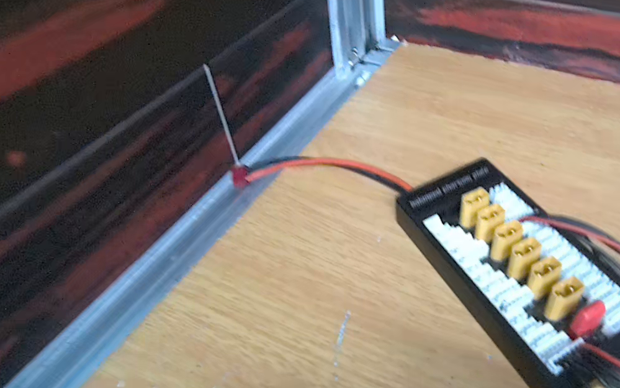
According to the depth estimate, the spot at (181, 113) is 33.8 centimeters from the camera.
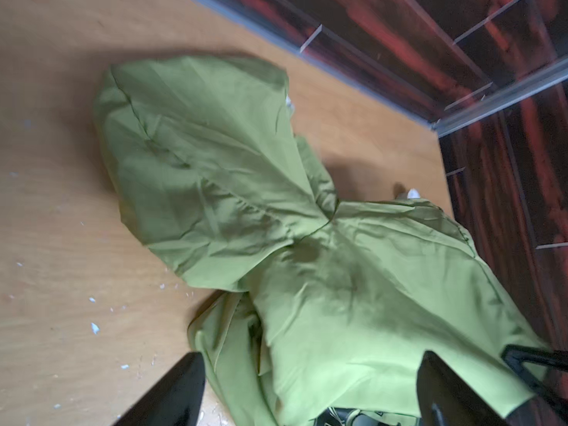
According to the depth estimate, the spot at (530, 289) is 55.3 centimeters from the camera.
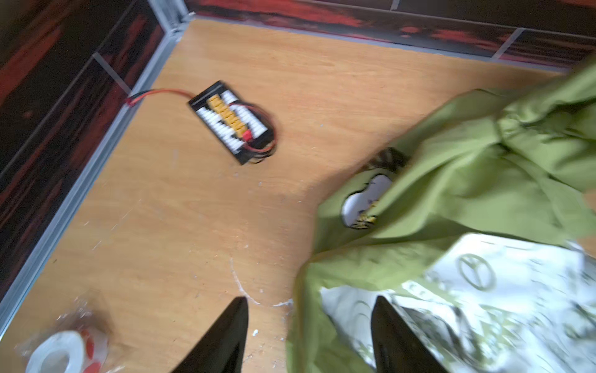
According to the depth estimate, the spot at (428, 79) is 38.3 centimeters from the camera.
